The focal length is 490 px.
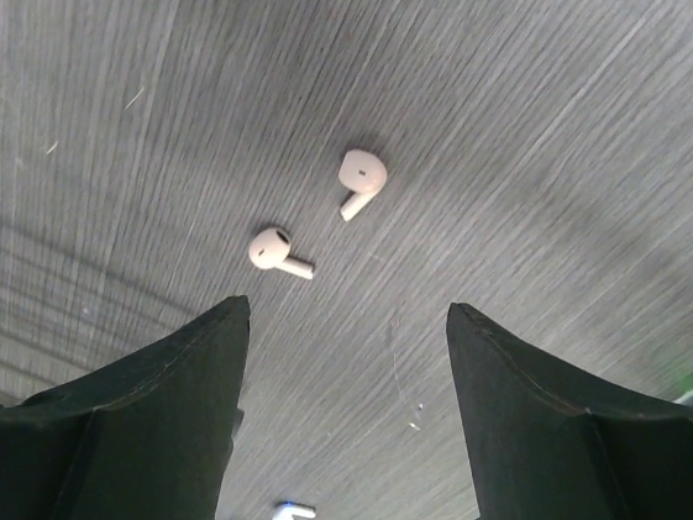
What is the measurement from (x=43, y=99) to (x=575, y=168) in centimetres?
20.4

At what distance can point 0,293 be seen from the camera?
25.8cm

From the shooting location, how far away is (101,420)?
6.4cm

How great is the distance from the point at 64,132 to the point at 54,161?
16 millimetres

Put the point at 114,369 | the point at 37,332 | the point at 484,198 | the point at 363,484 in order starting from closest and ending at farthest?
the point at 114,369 → the point at 484,198 → the point at 37,332 → the point at 363,484

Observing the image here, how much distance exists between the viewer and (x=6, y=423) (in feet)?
0.155

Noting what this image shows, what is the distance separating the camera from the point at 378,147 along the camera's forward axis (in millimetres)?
182

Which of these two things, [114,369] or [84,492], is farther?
[114,369]

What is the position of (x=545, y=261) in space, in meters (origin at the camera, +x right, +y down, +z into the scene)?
(0.085, 0.001, 0.204)

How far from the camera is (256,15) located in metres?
0.159

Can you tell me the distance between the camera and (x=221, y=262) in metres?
0.226

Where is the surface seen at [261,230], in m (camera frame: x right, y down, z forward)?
(-0.037, -0.013, 0.212)

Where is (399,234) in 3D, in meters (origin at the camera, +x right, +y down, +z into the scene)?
(0.023, -0.011, 0.205)

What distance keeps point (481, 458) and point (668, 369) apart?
0.585ft

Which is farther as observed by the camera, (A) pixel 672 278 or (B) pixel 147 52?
(A) pixel 672 278

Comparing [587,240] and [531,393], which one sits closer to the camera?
[531,393]

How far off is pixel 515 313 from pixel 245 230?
0.129m

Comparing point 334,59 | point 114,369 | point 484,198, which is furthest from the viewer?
point 484,198

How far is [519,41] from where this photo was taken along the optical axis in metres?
0.154

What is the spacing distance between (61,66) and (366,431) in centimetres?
24.1

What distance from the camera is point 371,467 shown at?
0.317 m

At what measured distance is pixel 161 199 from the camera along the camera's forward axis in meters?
0.209

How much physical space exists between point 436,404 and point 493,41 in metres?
0.191
